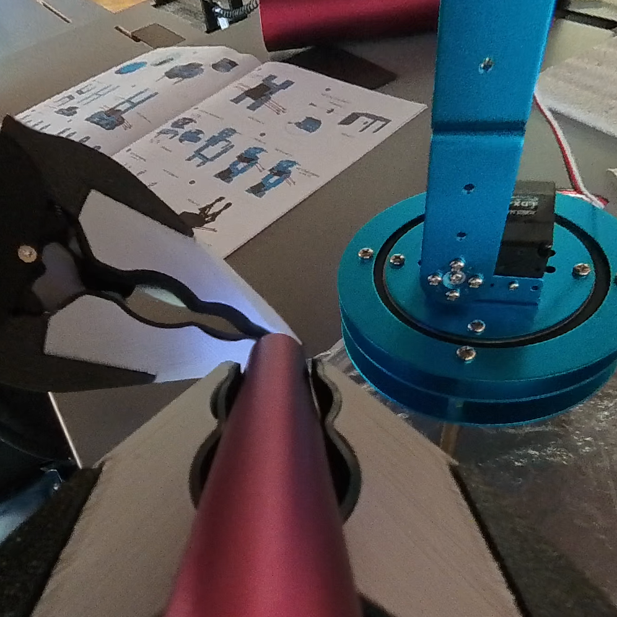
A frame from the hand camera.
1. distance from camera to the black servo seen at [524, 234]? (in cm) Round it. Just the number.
19
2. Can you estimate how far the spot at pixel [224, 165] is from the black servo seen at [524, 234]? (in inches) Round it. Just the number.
13
